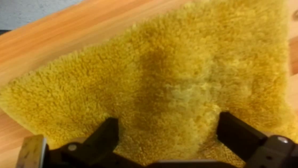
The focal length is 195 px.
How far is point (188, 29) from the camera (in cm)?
12.9
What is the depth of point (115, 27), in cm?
13.2
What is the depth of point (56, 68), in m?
0.13
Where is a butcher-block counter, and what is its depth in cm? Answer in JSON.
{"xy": [68, 32], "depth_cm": 13.1}
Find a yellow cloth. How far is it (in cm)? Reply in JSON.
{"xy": [153, 88], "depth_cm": 13.9}
